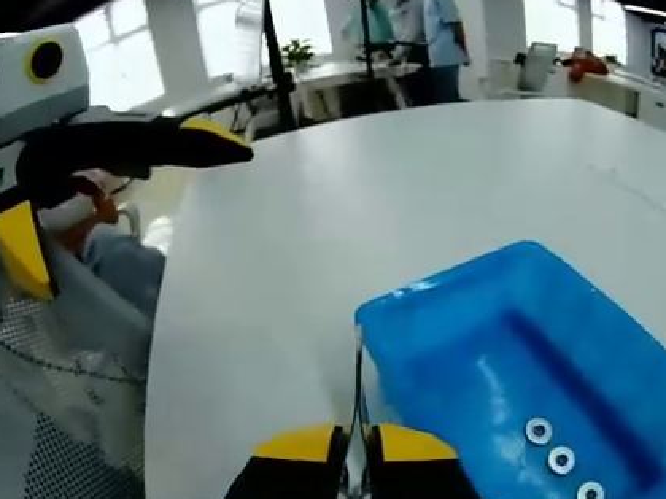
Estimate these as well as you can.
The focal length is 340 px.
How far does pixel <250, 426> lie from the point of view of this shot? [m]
0.168
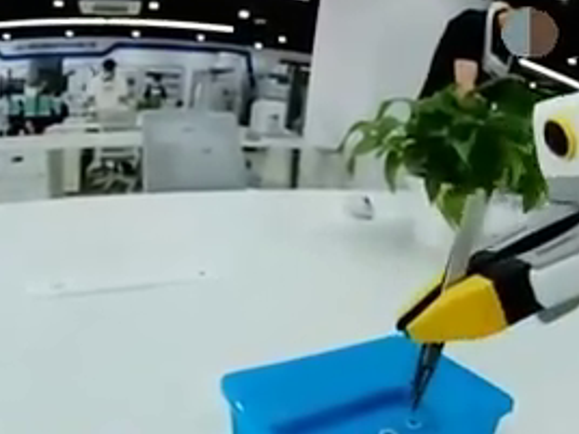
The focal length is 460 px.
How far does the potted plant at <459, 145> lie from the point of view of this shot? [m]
0.662
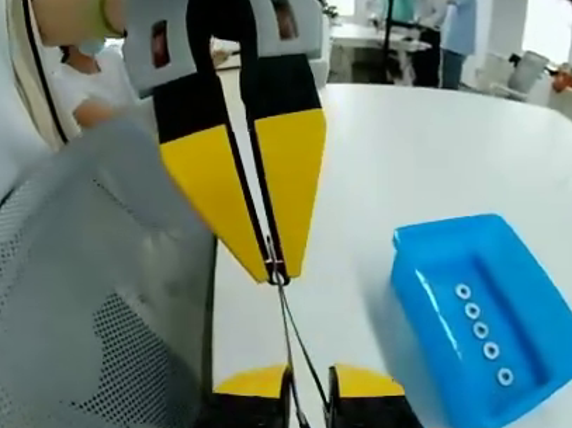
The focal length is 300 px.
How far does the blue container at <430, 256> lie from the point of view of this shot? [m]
0.239
